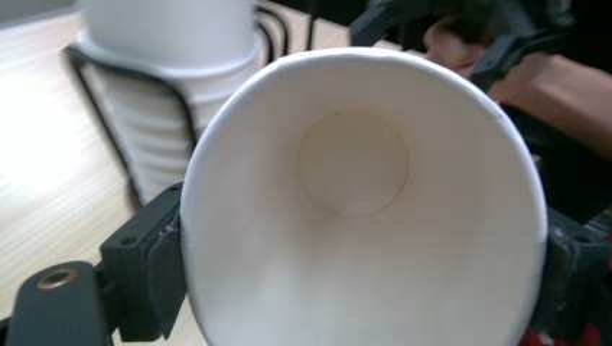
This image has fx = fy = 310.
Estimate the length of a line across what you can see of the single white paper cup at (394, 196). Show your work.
Actual size ≈ 7.7 cm
Edge pixels: (182, 196), (541, 196)
Apparent size = 541 - 182 = 359 px
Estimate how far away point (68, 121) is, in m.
0.288
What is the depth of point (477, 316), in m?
0.074
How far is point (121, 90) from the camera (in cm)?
15.0
